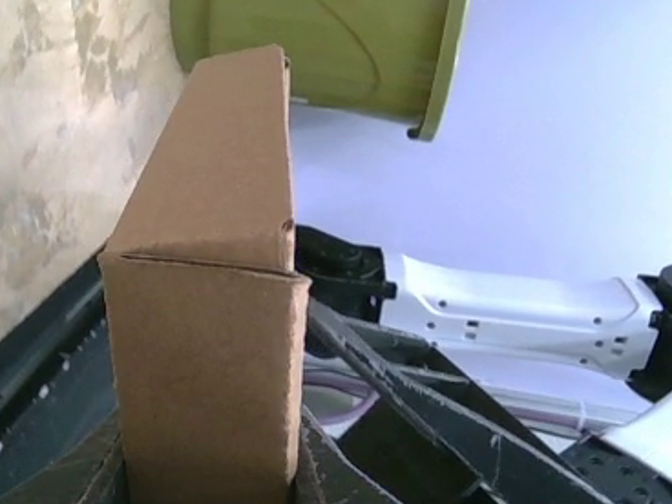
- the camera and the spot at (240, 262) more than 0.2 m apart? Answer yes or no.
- No.
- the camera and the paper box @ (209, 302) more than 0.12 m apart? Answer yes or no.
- No.
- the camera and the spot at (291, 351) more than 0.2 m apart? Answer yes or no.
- No.
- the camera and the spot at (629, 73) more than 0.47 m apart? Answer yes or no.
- Yes.
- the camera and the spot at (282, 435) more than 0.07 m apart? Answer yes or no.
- Yes.
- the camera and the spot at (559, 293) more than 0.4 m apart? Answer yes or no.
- Yes.
